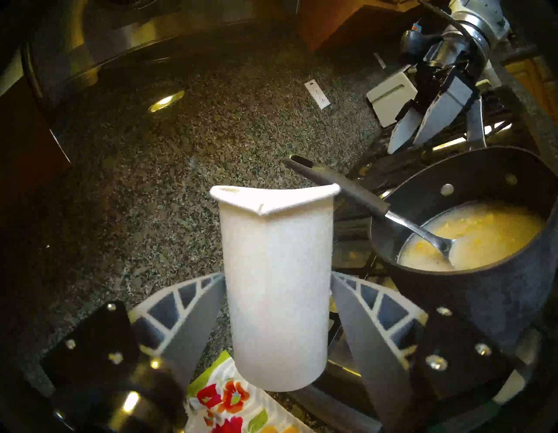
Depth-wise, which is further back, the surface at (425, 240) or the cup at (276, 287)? The surface at (425, 240)
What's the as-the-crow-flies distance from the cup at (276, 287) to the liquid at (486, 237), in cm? 19.4 cm
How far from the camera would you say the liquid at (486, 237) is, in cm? 15.5 cm
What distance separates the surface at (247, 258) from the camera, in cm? 8.9 cm
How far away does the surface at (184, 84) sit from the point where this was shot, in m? 0.483 m
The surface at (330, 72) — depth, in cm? 82.5 cm
